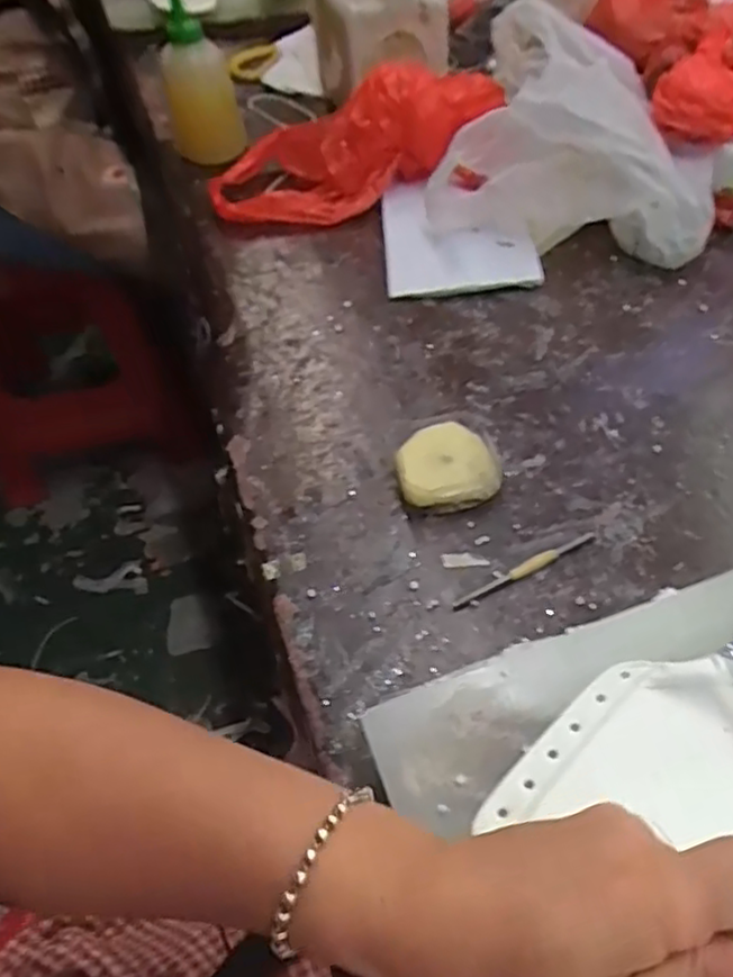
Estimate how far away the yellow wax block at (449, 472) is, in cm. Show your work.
Edges: (394, 466), (501, 466)
True size ≈ 7.0 cm
Apparent size = 501 − 394 = 107 px
Focal length ≈ 760 px
Distance from the camera = focal length × true size ÷ apparent size = 760 × 7.0 ÷ 107 = 49.7 cm
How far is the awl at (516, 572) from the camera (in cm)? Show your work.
Edges: (453, 608), (594, 532)
True size ≈ 9.5 cm
Apparent size = √((594 − 453)² + (608 − 532)²) = 160 px
Distance from the camera = focal length × true size ÷ apparent size = 760 × 9.5 ÷ 160 = 45.1 cm
